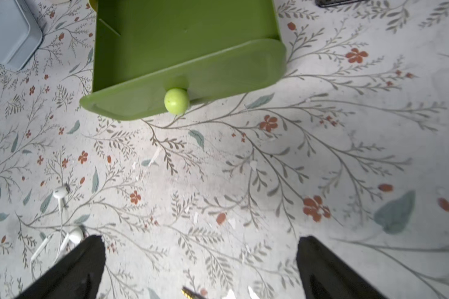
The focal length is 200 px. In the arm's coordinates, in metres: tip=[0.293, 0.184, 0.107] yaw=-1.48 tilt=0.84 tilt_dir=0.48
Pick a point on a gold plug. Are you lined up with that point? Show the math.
Gold plug: at (195, 297)
Where the gripper would land, going straight down: (247, 224)
Gap right in the picture ≈ -0.050 m
Gap up in the picture ≈ -0.059 m
Picture right, in the arm's axes = (cos(yaw), sin(yaw)) = (cos(-1.48), sin(-1.48)) = (0.091, -0.996)
Picture up, in the arm's axes = (-sin(yaw), cos(yaw)) = (0.996, 0.091)
Move = gap right × picture right + gap up × picture up = -0.050 × (0.091, -0.996) + (-0.059) × (0.996, 0.091) = (-0.063, 0.044) m
Target = tip + move = (0.293, 0.184) + (-0.063, 0.044) = (0.230, 0.228) m
Distance to move = √((-0.063)² + 0.044²) = 0.077 m
Lined up (within 0.02 m)? 0.077 ≥ 0.02, so no
